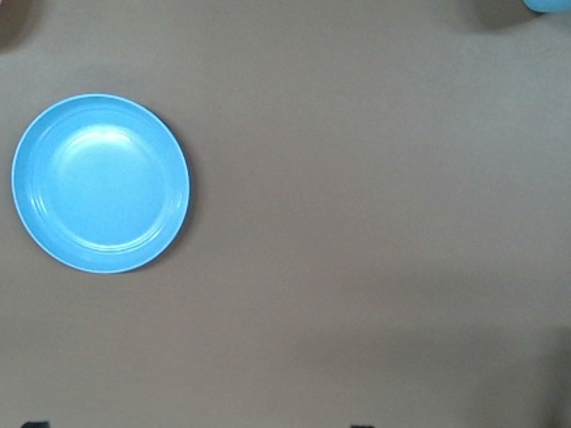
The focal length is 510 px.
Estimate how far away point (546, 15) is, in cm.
53.6
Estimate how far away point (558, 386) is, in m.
0.62
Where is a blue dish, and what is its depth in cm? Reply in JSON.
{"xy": [99, 172], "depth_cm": 57.4}
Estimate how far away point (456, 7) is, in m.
0.54
